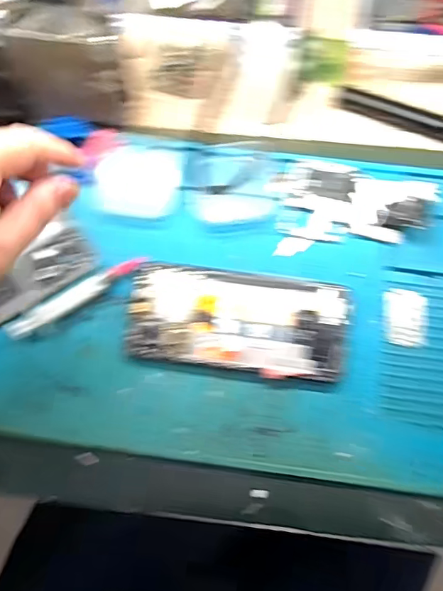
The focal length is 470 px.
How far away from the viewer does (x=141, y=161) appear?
1.254 feet

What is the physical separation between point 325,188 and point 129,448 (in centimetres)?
24.6

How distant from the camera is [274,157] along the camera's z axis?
0.389 meters

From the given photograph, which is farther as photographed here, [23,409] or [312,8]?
[312,8]

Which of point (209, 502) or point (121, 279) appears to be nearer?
point (209, 502)

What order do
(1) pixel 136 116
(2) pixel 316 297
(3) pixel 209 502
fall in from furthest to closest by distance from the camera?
(1) pixel 136 116 > (2) pixel 316 297 > (3) pixel 209 502

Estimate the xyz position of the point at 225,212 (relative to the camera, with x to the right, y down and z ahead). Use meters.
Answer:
(0.003, -0.064, 0.372)

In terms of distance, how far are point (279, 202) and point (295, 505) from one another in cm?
22.5

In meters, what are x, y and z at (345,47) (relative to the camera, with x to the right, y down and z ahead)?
(0.108, -0.215, 0.420)

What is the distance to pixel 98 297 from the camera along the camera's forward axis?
0.357 m

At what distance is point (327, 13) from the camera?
43.1cm

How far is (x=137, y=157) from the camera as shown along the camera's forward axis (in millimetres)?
384

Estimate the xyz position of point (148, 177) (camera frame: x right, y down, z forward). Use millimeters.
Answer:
(-56, -91, 376)

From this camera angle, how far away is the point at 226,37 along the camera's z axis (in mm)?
426

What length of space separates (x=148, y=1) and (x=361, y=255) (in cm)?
30.6

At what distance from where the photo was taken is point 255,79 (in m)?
0.417

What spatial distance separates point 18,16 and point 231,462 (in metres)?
0.337

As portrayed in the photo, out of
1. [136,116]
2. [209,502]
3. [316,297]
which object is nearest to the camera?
[209,502]

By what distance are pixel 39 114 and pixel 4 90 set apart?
3.7 cm

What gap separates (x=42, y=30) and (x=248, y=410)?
29.4cm

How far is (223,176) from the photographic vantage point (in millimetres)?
378

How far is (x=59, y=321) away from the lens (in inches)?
13.93
